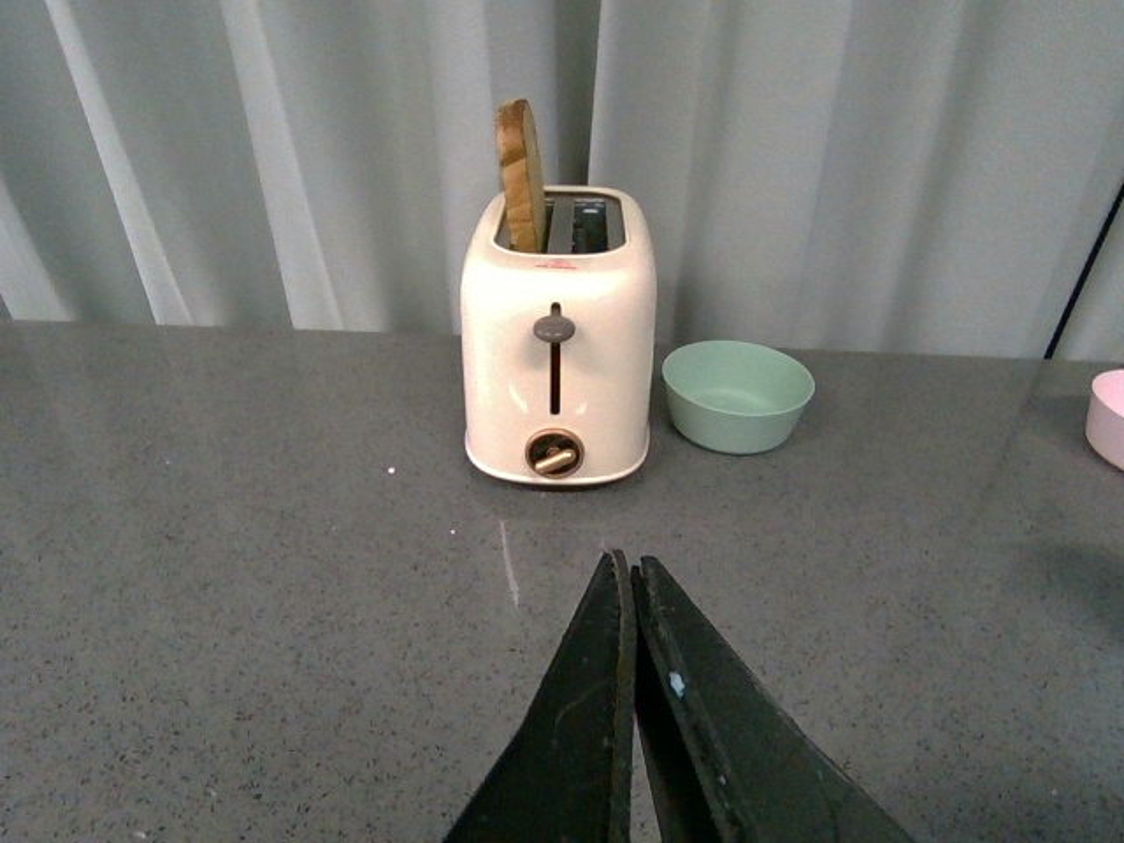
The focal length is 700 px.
Q: please estimate depth for the brown slice
Give it in centimeters.
A: Roughly 44.7 centimeters from the viewpoint.
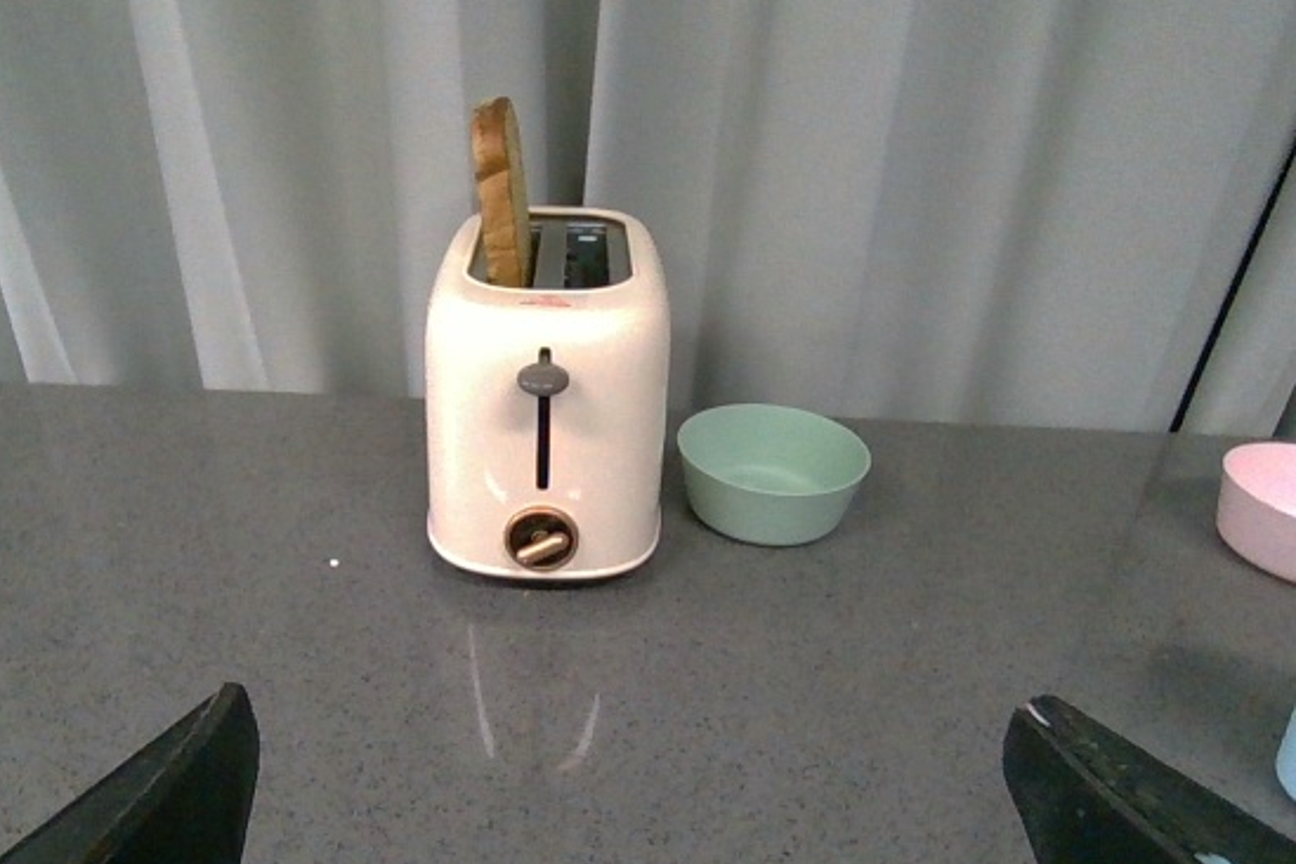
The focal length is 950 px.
Q: please estimate depth for the toaster
Give it in centimeters.
A: Roughly 44.1 centimeters from the viewpoint.
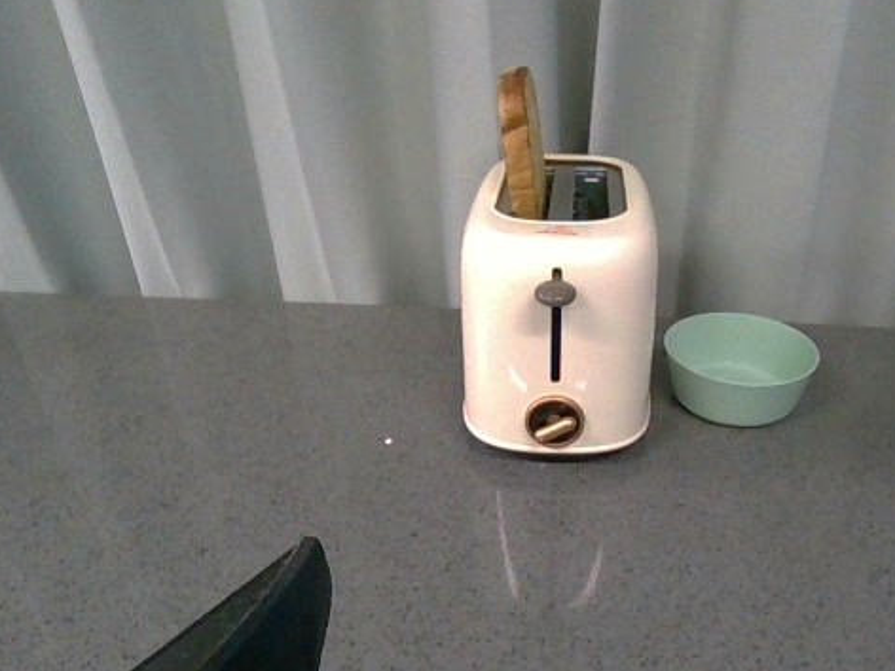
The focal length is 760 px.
Q: please estimate depth for the toaster
Give it in centimeters.
A: Roughly 43.9 centimeters from the viewpoint.
